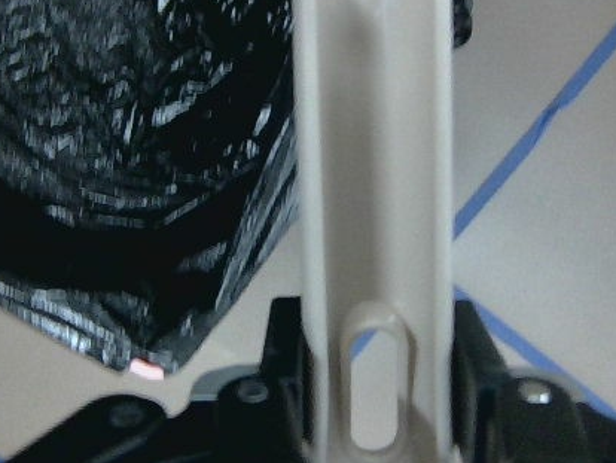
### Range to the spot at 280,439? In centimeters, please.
Looks like 9.8 cm.

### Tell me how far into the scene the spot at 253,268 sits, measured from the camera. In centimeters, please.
36.3 cm or so.

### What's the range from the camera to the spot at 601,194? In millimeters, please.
Depth: 405 mm.

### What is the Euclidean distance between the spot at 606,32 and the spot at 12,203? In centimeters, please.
Somewhere around 34.1 cm.

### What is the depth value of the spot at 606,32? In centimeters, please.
39.1 cm, roughly.

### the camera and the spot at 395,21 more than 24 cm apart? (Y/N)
N

